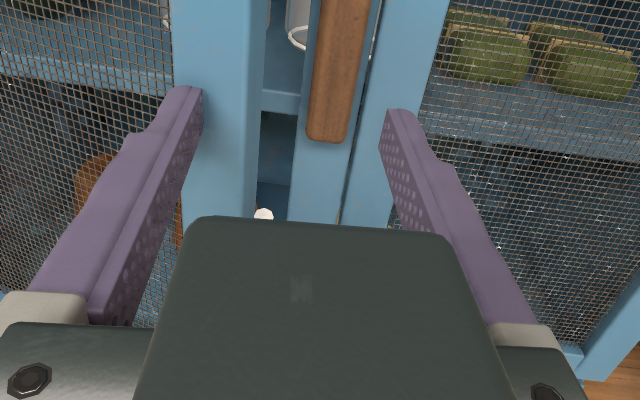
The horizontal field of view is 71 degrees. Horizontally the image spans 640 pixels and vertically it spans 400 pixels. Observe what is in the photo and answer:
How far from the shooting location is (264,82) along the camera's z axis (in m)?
0.259

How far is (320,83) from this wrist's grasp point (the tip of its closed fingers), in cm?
5.7

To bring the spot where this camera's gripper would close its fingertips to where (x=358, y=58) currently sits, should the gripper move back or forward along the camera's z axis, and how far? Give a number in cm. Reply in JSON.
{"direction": "forward", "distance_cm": 4.3}

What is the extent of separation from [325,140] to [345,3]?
0.221 ft

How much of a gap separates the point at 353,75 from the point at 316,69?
0.058 ft

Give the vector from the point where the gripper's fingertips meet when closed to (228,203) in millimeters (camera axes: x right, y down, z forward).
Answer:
(-28, 32, 16)

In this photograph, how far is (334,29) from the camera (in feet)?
0.657

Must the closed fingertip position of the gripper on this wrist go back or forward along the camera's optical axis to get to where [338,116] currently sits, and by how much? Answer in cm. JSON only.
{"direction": "forward", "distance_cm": 5.9}

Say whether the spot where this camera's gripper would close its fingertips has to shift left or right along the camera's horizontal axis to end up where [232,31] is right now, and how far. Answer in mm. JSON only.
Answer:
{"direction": "left", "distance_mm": 18}

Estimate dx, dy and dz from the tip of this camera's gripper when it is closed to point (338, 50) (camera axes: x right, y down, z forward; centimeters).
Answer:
(1.8, -3.9, 4.0)

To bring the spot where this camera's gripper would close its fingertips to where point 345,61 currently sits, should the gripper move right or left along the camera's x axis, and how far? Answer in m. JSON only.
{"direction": "right", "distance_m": 0.021}

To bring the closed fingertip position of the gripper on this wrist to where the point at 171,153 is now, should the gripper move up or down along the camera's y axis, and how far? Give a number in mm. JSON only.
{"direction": "down", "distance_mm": 18}

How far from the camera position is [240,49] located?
5.69 inches

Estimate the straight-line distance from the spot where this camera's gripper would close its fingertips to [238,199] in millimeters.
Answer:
40

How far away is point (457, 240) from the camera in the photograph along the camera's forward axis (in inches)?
4.11

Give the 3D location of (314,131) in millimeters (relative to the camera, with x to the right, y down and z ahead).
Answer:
(-3, -35, 230)

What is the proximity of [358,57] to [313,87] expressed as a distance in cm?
2.6

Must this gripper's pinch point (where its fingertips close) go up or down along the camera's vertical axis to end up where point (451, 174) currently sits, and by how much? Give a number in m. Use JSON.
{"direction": "down", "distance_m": 0.023}

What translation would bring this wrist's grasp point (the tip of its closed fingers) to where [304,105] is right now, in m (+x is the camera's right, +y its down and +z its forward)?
(0.001, -0.020, 0.073)

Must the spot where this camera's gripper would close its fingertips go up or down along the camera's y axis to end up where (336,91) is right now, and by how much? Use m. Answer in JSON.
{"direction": "up", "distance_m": 0.022}
